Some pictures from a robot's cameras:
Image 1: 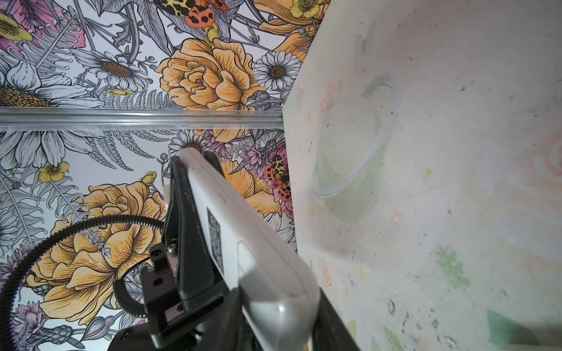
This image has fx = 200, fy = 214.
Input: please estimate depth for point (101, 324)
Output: It's about 50.4 centimetres away.
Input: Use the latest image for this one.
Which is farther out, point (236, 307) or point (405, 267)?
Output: Probably point (405, 267).
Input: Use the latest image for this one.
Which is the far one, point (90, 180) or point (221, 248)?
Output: point (90, 180)
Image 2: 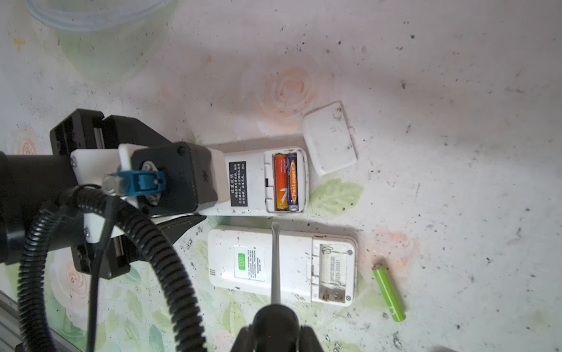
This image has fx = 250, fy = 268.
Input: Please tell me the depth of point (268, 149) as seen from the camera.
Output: Roughly 21.2 centimetres from the viewpoint.
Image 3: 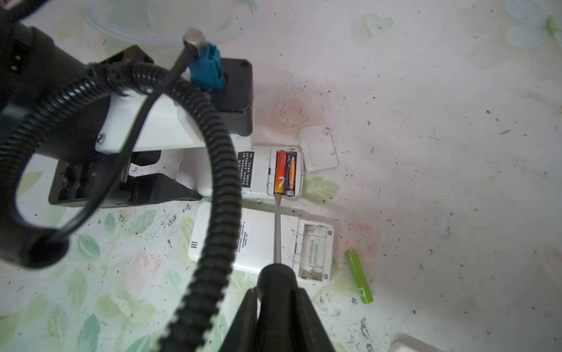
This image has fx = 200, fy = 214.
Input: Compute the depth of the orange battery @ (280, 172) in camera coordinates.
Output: Its depth is about 20.1 centimetres.
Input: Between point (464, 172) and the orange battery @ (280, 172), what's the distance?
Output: Around 18.6 centimetres.
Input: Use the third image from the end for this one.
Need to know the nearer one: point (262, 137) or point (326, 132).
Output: Point (326, 132) is in front.
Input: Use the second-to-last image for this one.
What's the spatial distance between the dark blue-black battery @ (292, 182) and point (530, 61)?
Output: I'd say 17.3 centimetres.
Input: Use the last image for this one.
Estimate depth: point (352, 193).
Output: Point (352, 193) sits about 20.7 centimetres away.
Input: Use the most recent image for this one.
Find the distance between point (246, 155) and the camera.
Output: Looks like 21.1 centimetres.
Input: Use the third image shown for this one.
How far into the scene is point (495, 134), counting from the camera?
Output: It's about 21.4 centimetres away.
